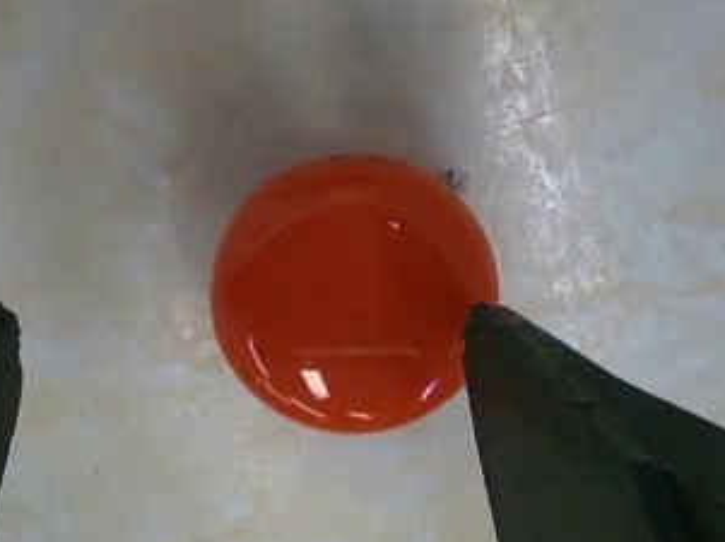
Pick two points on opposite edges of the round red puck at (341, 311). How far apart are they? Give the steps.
Real size ~ 4.8 cm
Opposite edges: (295, 421), (405, 161)
Size in pixels = sqrt((405 - 295)**2 + (421 - 161)**2) = 282 px
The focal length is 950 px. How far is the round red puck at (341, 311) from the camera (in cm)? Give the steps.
Distance = focal length * real size / size in pixels = 950 * 4.8 / 282 = 16.2 cm
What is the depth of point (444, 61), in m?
0.16
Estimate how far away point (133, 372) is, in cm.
18.2
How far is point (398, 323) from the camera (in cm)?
15.4
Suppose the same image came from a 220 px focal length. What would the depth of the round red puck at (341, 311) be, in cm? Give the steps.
Distance = focal length * real size / size in pixels = 220 * 4.8 / 282 = 3.7 cm
